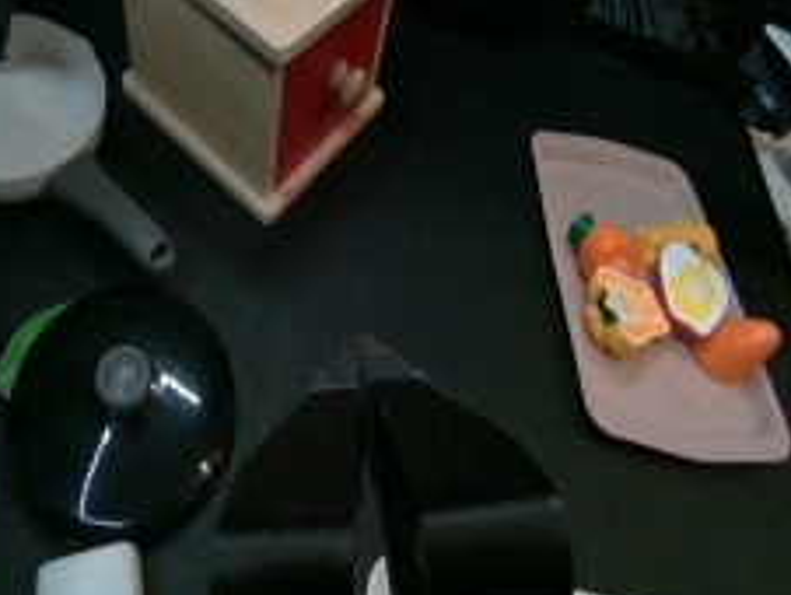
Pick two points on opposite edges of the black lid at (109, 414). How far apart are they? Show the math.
Physical span ≈ 11.4 cm
Endpoints: (12, 414), (232, 414)
Span in pixels = 232 − 12 = 220 px
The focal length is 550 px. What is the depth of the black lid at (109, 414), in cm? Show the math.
Depth = focal length × physical span / span in pixels = 550 × 11.4 / 220 = 28.5 cm
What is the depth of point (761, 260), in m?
0.489
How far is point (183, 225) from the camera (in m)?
0.392
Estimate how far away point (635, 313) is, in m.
0.393
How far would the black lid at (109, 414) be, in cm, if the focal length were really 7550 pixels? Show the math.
Depth = focal length × physical span / span in pixels = 7550 × 11.4 / 220 = 391.2 cm
